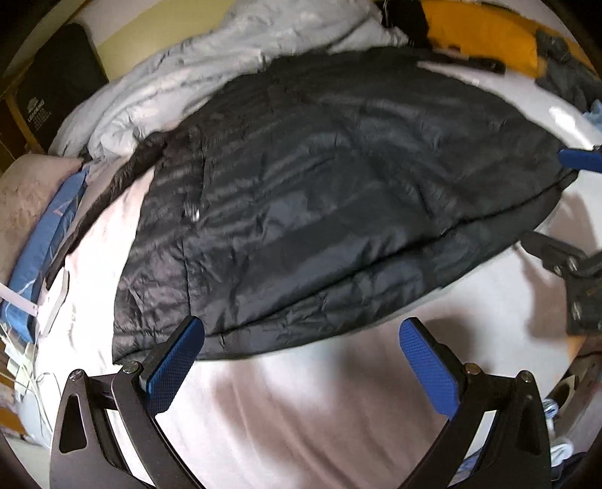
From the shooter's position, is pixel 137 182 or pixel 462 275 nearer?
pixel 462 275

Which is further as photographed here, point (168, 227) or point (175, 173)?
point (175, 173)

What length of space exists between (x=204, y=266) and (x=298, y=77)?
0.441 metres

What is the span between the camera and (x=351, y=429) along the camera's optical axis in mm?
91

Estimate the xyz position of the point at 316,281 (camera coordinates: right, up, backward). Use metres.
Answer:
(0.009, -0.018, -0.129)

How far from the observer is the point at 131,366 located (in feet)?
0.205

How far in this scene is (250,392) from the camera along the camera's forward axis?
0.116 metres

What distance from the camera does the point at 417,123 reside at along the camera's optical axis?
0.619ft

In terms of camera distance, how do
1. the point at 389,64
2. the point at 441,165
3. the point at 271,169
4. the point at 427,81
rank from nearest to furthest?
the point at 441,165, the point at 271,169, the point at 427,81, the point at 389,64

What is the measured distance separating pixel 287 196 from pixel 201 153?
20.7cm

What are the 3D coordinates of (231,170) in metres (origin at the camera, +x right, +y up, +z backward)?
(-0.073, 0.086, -0.229)

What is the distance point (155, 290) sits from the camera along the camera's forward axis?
16.1 centimetres

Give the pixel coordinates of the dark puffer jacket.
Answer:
(320, 196)

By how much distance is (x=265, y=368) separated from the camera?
0.406 ft

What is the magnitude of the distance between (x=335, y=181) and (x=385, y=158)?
0.172ft

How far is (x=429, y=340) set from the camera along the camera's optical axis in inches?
3.13

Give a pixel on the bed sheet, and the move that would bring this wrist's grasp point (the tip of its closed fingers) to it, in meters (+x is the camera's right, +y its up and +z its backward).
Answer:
(285, 413), offset (-0.007, -0.056, 0.026)

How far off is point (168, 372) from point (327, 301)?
91mm

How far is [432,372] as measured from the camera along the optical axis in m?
0.069
